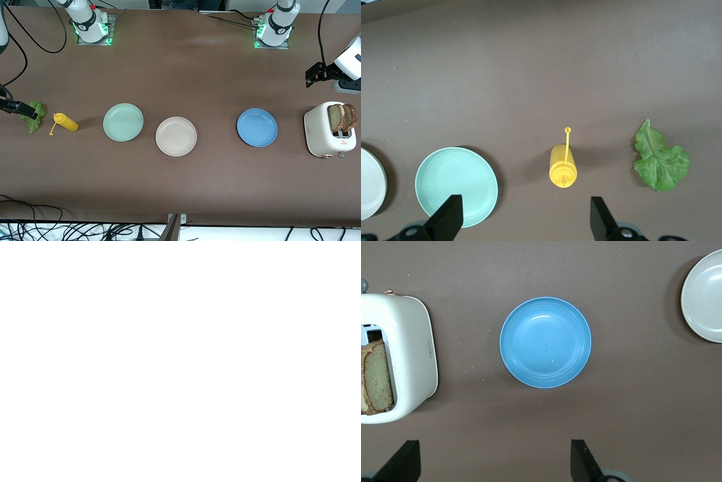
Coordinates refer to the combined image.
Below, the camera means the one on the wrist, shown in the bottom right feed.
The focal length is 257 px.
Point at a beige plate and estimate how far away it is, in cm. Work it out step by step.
Pixel: (706, 296)
Opposite edges: (701, 259), (701, 336)
Size in pixels = 336 − 259 = 77 px
Physical size ≈ 16.3 cm
Distance from the camera = focal length × physical size ÷ size in pixels = 257 × 16.3 ÷ 77 = 54.4 cm
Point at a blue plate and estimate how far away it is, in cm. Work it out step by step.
Pixel: (545, 342)
Opposite edges: (499, 342), (591, 342)
Size in pixels = 591 − 499 = 92 px
Physical size ≈ 20.0 cm
Distance from the camera = focal length × physical size ÷ size in pixels = 257 × 20.0 ÷ 92 = 55.9 cm
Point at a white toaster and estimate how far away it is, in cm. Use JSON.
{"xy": [412, 339], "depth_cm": 46.1}
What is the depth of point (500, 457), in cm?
61.6
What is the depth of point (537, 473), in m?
0.620
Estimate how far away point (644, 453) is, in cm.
61.0
